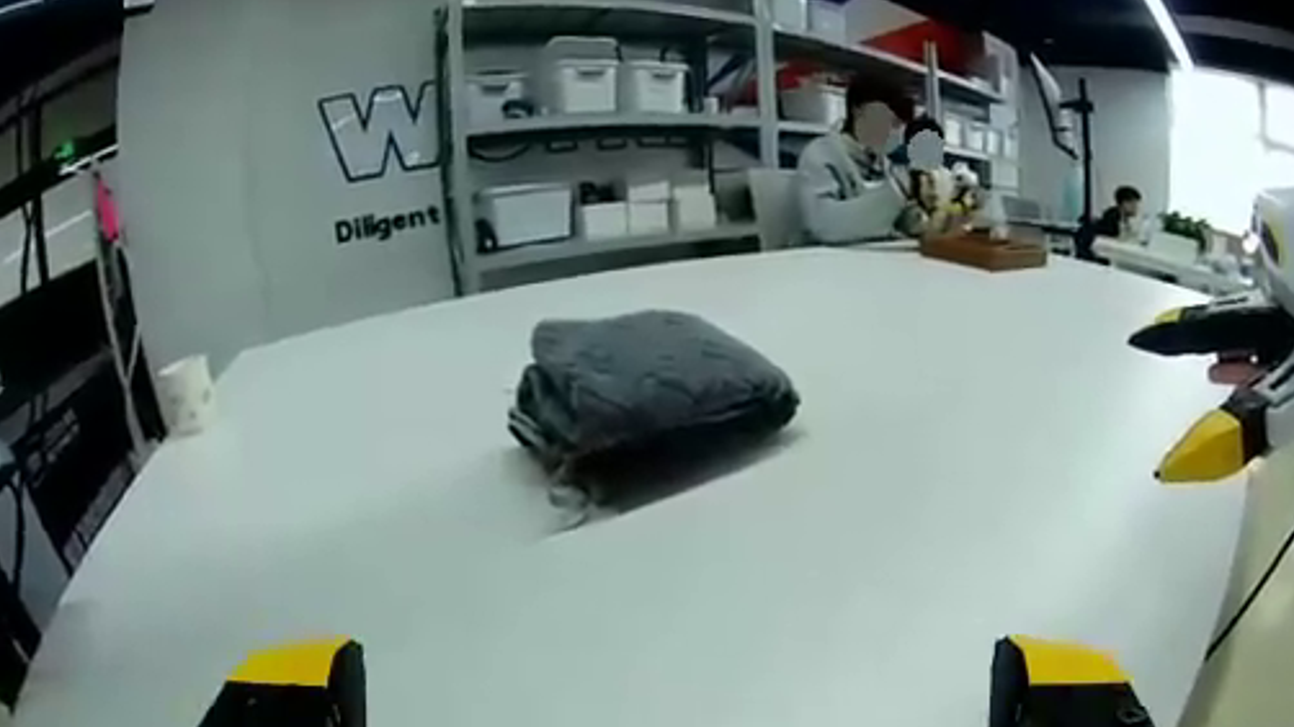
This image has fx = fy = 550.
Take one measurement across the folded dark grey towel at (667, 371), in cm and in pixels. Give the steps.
Physical size ~ 19.1 cm
Edges: (508, 416), (754, 348)
Size in pixels = sqrt((754 - 508)**2 + (416 - 348)**2) = 255 px
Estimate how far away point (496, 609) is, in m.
0.26
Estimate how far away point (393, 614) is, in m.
0.25
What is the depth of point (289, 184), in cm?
192.7
